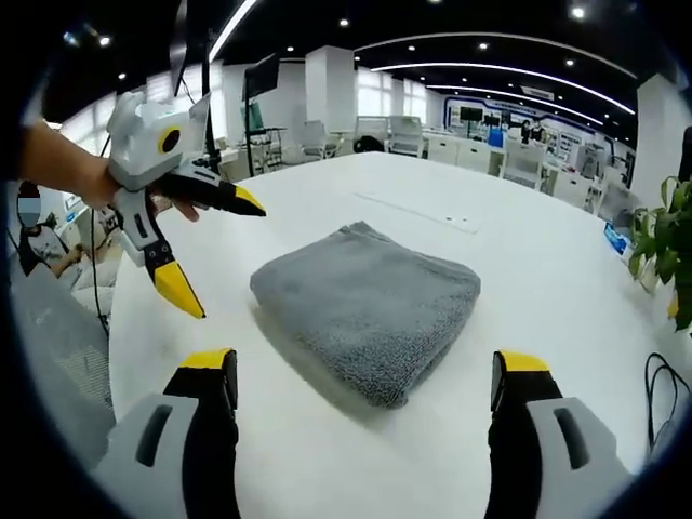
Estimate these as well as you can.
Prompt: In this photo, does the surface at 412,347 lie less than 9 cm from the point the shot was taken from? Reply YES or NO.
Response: NO

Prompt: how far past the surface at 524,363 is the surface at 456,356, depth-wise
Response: 10.6 cm

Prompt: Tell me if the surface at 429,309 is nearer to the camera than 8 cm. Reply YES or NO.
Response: NO

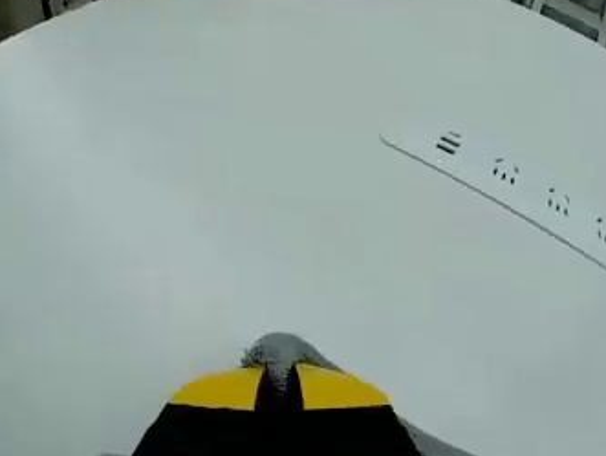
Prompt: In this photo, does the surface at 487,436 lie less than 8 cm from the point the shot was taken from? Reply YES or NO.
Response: NO

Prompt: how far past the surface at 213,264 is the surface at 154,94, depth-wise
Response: 8.7 cm

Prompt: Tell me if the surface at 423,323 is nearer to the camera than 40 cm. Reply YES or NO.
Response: YES

